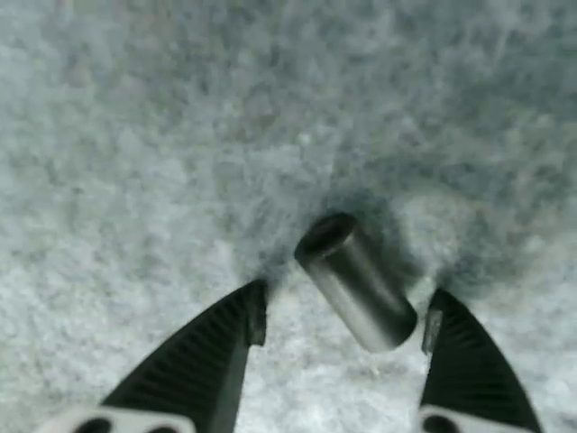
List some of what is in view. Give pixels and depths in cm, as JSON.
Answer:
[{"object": "dark metal cylindrical sleeve", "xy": [356, 282], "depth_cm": 9.7}]

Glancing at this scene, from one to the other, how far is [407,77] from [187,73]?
45 mm

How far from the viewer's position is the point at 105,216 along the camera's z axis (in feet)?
0.341

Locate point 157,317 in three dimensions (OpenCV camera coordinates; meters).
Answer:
(-0.042, 0.029, 0.120)

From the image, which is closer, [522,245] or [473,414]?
[473,414]

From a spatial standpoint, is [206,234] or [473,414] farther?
[206,234]

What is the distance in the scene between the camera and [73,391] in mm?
138

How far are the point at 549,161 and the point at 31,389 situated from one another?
171mm

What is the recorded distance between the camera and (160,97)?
8.8 centimetres

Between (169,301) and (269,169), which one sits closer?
(269,169)

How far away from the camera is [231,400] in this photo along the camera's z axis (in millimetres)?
94

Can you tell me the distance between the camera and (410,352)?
0.119 m

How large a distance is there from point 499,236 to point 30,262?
124mm

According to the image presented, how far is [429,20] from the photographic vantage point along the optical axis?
7.8 cm

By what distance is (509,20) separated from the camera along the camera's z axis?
0.254ft

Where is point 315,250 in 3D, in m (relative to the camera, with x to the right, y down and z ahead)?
(0.004, 0.008, 0.096)

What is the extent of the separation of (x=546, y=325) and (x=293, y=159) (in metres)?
0.082

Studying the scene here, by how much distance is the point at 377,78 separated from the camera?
8.4 cm
